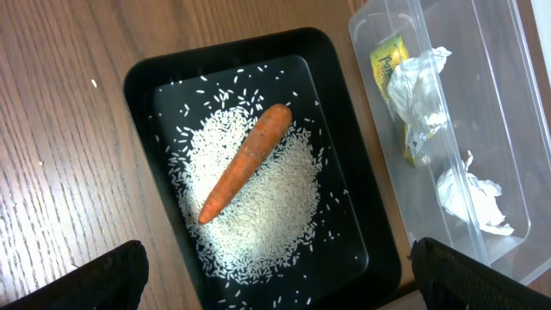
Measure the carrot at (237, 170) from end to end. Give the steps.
Real size: about 12.9 cm
Edge pixels: (199, 222), (286, 107)
Apparent size = sqrt((286 - 199)^2 + (222 - 107)^2) = 144 px
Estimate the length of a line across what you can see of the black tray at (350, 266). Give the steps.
Real size: about 19.1 cm
Edge pixels: (167, 211), (364, 150)
Apparent size = sqrt((364 - 167)^2 + (211 - 150)^2) = 206 px
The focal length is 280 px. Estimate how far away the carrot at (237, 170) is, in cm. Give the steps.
Distance = focal length * real size / apparent size = 280 * 12.9 / 144 = 25.1 cm
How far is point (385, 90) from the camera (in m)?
0.299
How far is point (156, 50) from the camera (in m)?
0.249
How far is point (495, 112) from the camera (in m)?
0.310
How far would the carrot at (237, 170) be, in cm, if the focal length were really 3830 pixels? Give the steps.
Distance = focal length * real size / apparent size = 3830 * 12.9 / 144 = 343.1 cm
